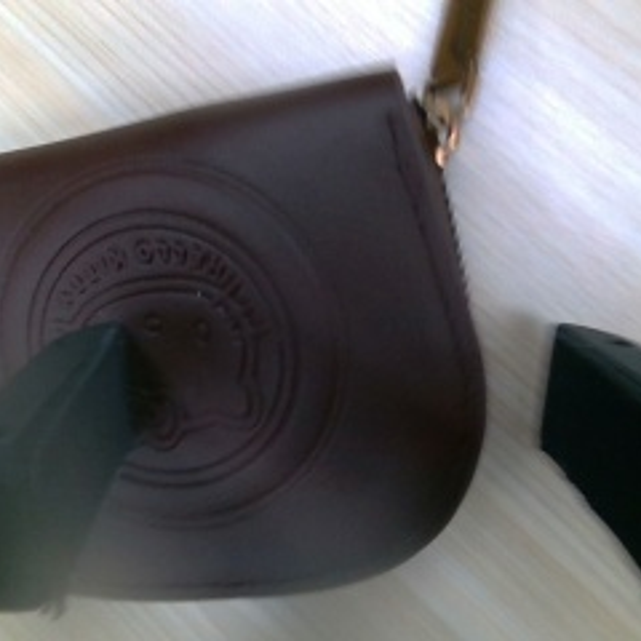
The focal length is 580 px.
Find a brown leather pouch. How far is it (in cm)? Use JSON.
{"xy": [233, 225], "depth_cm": 8.9}
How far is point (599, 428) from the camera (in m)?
0.080
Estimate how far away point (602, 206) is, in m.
0.104
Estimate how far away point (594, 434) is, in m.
0.081
